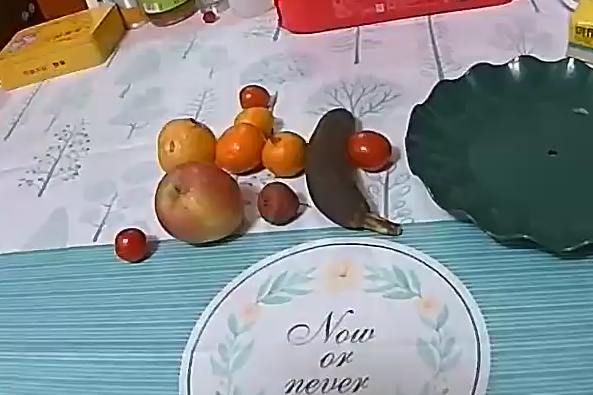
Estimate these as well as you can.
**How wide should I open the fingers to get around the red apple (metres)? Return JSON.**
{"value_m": 0.070}

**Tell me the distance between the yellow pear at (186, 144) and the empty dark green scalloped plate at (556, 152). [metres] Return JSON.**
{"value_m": 0.313}

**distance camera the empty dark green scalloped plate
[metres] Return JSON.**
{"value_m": 0.484}

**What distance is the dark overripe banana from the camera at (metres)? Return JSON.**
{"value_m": 0.466}

